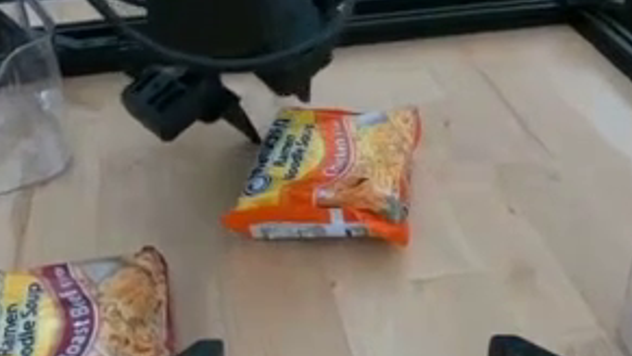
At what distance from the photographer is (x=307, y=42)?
40.0cm

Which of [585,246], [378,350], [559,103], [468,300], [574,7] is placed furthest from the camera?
[574,7]

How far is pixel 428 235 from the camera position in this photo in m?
0.446

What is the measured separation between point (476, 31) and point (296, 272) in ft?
1.176

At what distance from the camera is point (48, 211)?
46.8 cm

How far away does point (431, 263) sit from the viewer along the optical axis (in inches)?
16.74

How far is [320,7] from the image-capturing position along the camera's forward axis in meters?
0.421

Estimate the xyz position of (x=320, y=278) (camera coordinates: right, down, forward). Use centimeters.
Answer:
(0.2, 6.0, 41.5)

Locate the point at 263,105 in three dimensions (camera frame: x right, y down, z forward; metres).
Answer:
(-0.043, -0.058, 0.575)

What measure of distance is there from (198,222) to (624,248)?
0.876 ft

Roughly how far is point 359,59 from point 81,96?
242mm

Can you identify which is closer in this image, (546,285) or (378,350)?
(378,350)

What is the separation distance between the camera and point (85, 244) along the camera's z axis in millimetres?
441

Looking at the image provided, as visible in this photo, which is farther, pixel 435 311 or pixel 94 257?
pixel 94 257

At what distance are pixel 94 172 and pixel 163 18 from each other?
0.190 m

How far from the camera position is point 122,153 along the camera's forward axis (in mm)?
523

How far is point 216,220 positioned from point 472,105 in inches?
9.30

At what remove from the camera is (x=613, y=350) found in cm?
37.2

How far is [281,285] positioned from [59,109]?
0.201 meters

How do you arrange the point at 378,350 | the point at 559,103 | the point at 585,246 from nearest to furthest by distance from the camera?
the point at 378,350 → the point at 585,246 → the point at 559,103

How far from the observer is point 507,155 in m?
0.516

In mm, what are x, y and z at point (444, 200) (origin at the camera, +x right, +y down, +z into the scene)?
(85, 16, 474)

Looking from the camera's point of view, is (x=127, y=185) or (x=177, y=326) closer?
(x=177, y=326)
